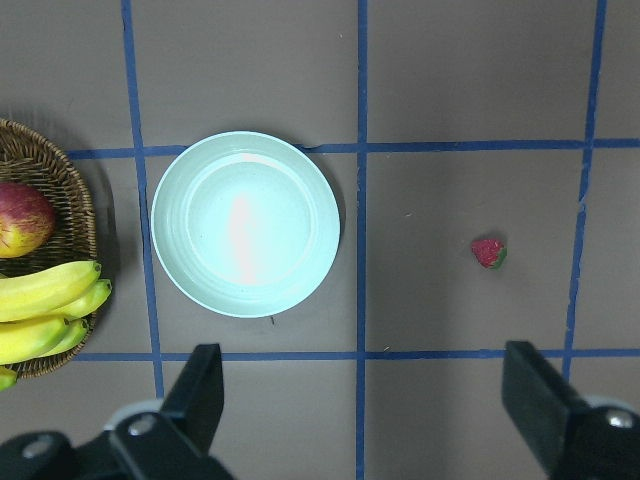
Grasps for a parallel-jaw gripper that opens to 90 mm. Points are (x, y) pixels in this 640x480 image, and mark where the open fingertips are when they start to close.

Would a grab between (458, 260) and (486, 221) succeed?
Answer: No

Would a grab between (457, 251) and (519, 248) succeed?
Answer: Yes

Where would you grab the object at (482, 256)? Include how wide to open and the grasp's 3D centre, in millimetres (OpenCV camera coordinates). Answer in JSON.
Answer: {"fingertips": [[473, 271], [503, 232]], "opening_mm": 52, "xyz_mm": [174, 15, 509]}

